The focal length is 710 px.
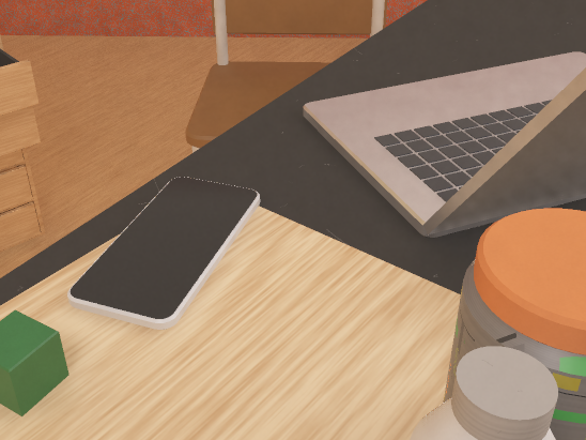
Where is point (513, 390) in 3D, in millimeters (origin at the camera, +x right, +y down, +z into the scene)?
(67, 52, 223)

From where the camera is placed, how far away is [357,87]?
2.356ft

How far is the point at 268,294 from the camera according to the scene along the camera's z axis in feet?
1.489

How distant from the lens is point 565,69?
72.2cm

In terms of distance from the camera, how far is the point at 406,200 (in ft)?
1.716

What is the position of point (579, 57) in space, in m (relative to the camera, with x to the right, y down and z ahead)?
(0.295, -0.168, 0.748)

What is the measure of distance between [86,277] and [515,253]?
0.280 m

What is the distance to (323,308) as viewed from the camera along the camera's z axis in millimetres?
443

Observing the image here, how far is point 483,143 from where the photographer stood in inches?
23.30

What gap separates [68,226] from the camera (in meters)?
1.994

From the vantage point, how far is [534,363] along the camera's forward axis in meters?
0.232

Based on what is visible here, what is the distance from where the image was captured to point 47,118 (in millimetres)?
2563

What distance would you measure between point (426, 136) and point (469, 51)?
23.9 centimetres

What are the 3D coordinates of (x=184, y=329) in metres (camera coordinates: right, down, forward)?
(-0.065, 0.065, 0.427)

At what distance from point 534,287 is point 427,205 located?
257 millimetres
